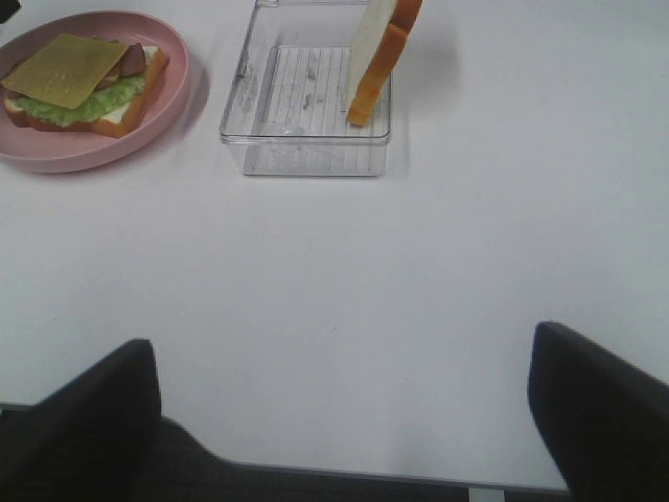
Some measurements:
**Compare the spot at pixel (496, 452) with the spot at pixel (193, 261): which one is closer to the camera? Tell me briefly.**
The spot at pixel (496, 452) is nearer.

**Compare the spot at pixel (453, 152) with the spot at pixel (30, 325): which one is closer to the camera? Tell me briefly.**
The spot at pixel (30, 325) is nearer.

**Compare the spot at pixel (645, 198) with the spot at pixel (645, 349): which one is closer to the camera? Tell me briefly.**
The spot at pixel (645, 349) is nearer.

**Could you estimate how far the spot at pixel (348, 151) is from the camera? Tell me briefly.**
397 mm or so.

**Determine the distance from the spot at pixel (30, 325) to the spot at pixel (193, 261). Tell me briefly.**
I'd say 116 mm.

